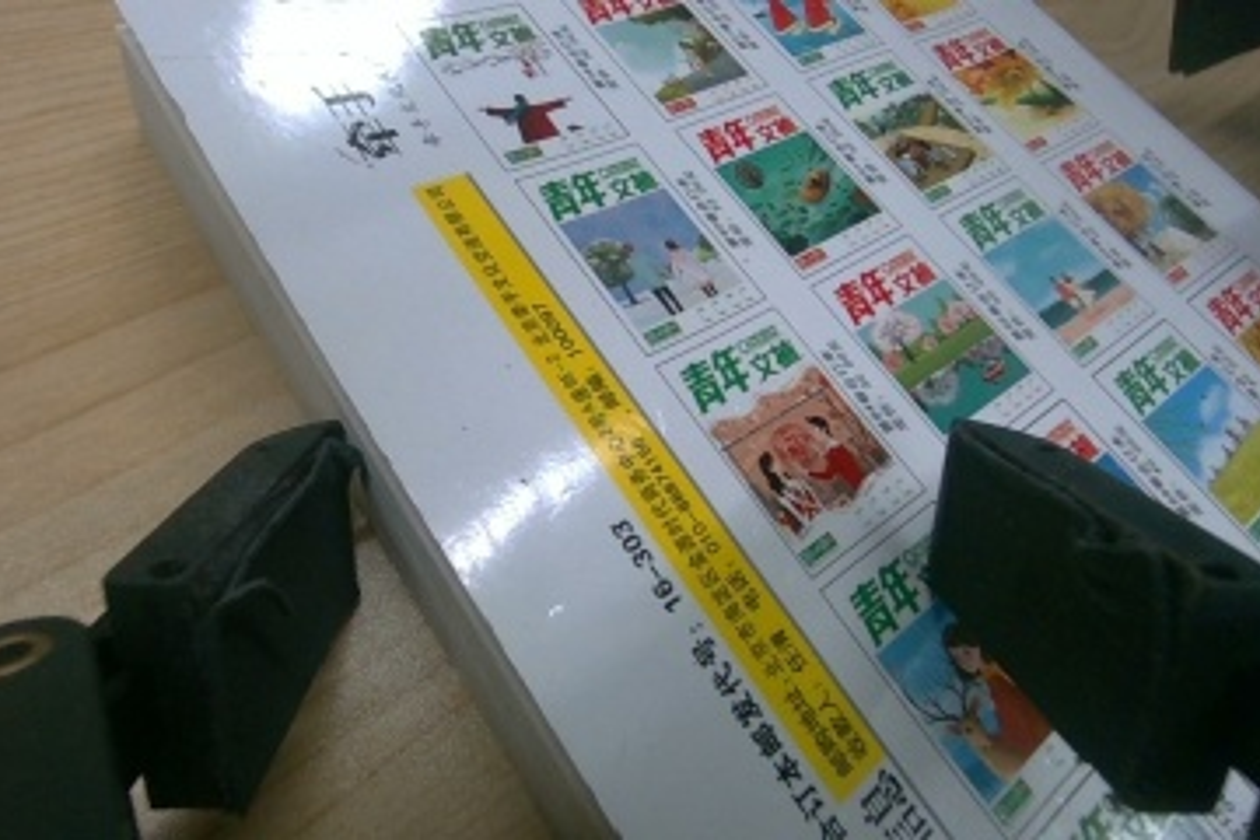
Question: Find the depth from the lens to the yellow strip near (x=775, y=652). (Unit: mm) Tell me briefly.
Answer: I'd say 89 mm.

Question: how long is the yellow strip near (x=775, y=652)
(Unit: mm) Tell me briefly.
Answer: I'd put the yellow strip near (x=775, y=652) at 94 mm.

